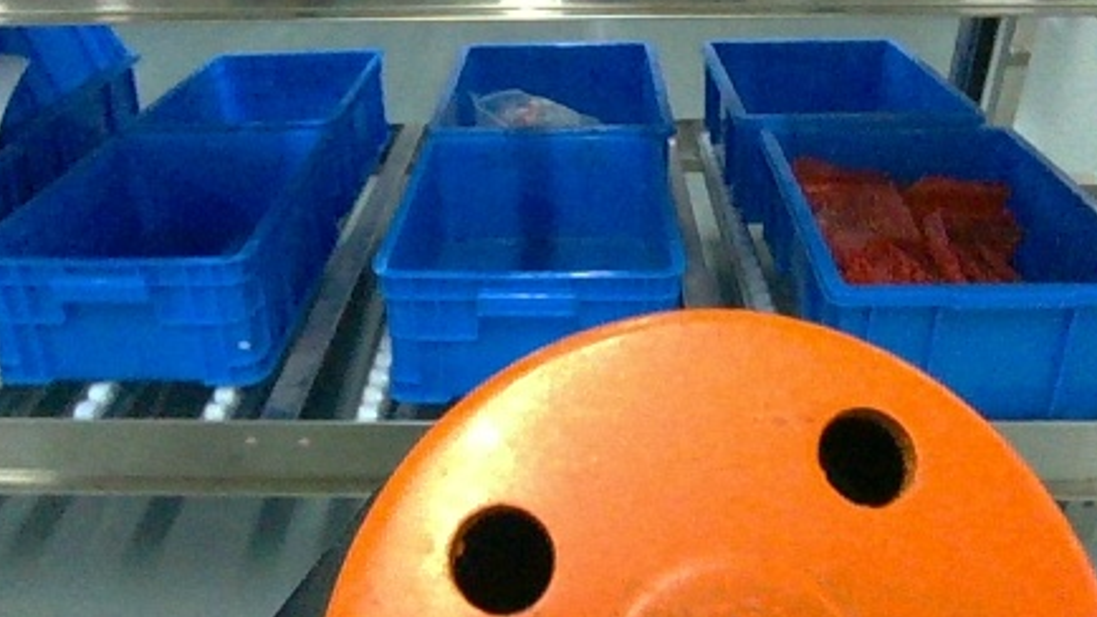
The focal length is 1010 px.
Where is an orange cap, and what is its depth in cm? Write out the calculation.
Location: (731, 580)
Endpoints: (342, 565), (1090, 565)
Apparent span = 1090 − 342 = 748 px
Actual span ≈ 5.7 cm
Depth = focal length × actual span ÷ apparent span = 1010 × 5.7 ÷ 748 = 7.7 cm
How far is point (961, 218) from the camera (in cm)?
133.1
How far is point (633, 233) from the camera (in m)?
1.461
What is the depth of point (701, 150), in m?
1.843
